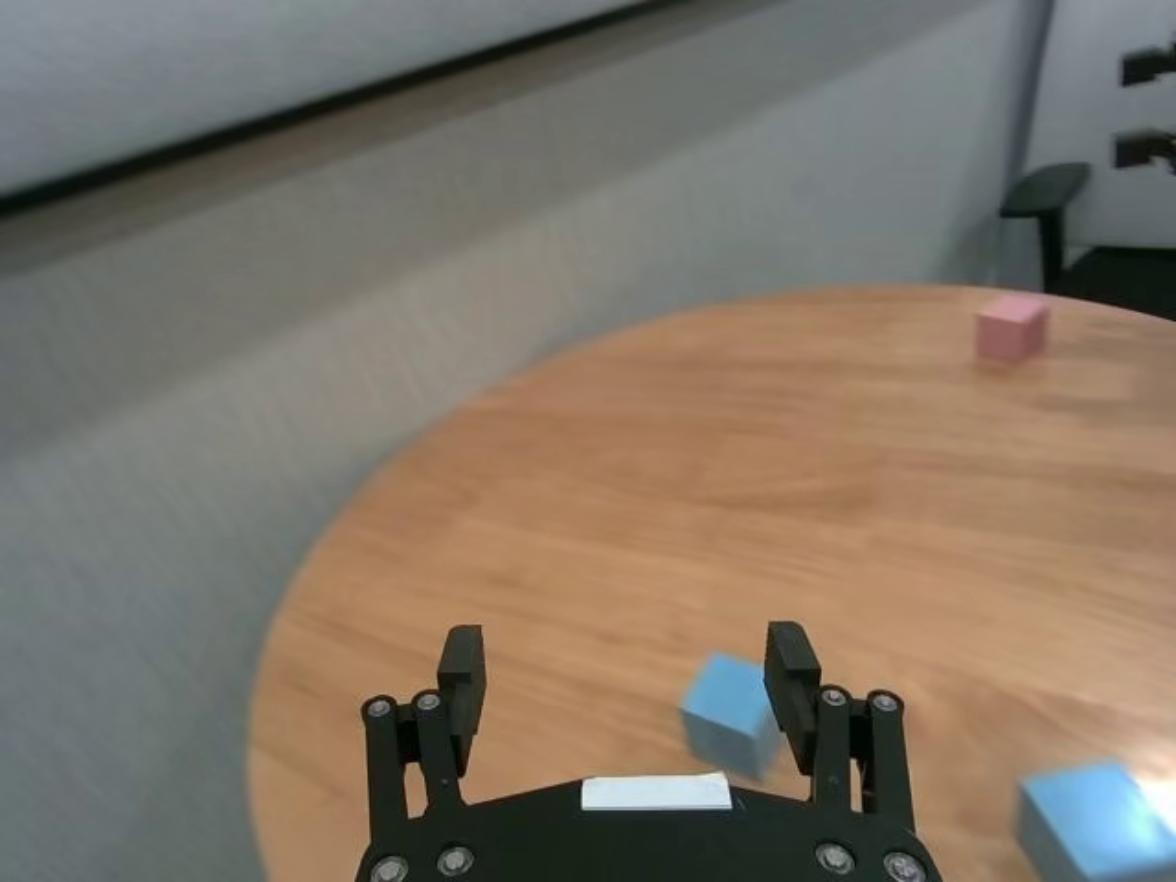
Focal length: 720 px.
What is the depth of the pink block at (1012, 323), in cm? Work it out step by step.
Physical span: about 4.4 cm
Opposite edges: (1012, 294), (1012, 361)
Apparent span = 361 - 294 = 67 px
Distance from the camera = focal length * physical span / apparent span = 720 * 4.4 / 67 = 47.3 cm
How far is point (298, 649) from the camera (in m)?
0.399
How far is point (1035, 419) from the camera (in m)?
0.410
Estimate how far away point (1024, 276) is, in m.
1.332
